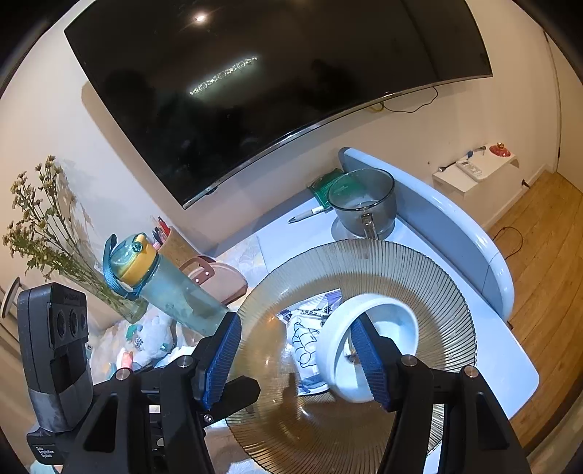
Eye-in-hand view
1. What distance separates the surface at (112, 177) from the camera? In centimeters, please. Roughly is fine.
Roughly 36 cm.
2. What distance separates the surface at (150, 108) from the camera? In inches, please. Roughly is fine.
About 10 in from the camera.
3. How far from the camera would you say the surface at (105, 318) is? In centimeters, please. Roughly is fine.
Somewhere near 59 cm.
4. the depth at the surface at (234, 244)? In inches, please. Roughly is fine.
The surface at (234, 244) sits about 21 in away.
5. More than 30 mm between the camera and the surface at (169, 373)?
Yes.
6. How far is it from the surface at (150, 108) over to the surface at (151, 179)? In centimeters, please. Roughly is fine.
Looks like 19 cm.
